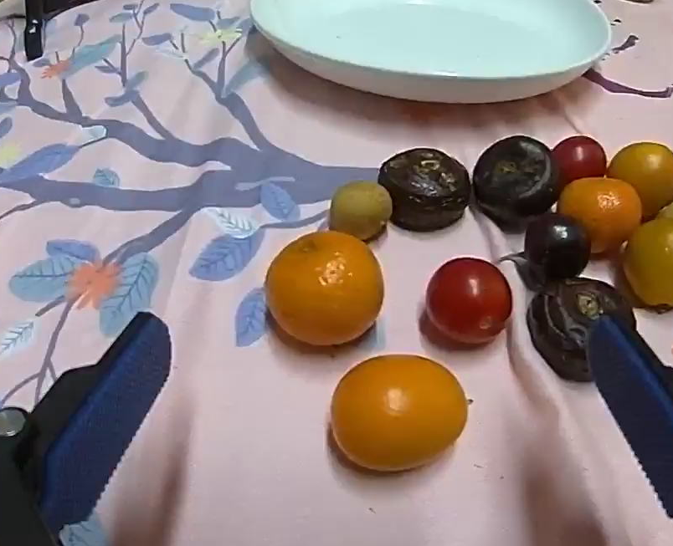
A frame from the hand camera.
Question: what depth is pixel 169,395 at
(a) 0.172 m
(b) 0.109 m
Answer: (a) 0.172 m

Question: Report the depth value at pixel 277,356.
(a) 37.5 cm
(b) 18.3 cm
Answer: (b) 18.3 cm

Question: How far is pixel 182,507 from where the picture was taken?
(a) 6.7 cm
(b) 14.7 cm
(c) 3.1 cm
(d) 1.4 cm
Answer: (b) 14.7 cm

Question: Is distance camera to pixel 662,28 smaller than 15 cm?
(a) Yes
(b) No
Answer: (b) No

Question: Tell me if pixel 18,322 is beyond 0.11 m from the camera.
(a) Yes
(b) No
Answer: (a) Yes

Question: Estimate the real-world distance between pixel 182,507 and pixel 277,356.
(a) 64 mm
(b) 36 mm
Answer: (a) 64 mm

